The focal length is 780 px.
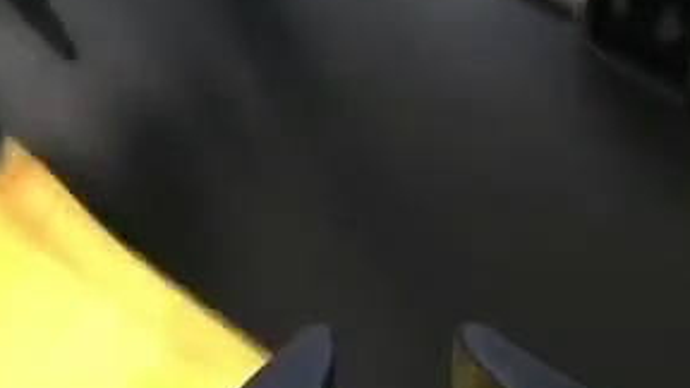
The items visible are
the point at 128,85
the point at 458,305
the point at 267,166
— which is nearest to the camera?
the point at 458,305

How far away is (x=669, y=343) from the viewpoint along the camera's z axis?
0.179 metres

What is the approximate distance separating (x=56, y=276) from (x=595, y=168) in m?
0.158

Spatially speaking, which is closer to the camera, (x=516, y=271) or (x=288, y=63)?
(x=516, y=271)

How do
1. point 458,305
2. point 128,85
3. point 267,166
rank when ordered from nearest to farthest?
point 458,305
point 267,166
point 128,85

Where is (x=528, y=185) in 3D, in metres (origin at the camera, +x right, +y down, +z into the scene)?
(0.051, -0.002, 0.219)

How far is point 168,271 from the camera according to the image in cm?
23.3

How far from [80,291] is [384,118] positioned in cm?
10.7

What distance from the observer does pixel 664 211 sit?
0.202 metres

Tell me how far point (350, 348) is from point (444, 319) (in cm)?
2.5

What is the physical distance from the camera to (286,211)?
0.236 meters

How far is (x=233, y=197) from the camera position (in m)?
0.246

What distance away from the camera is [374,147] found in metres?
0.244

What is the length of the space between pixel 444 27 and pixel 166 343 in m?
0.144

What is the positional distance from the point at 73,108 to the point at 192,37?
5.4 cm

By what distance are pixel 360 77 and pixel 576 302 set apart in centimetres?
11.3

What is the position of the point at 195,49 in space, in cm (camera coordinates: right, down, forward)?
(-5.8, -5.6, 30.2)

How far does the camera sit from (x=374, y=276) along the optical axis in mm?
213

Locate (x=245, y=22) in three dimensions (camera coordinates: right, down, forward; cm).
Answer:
(-3.9, -6.7, 30.5)

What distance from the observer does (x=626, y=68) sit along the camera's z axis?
0.232 metres

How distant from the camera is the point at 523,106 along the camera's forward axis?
239mm

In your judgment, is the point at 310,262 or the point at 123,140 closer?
the point at 310,262

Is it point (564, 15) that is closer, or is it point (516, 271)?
point (516, 271)
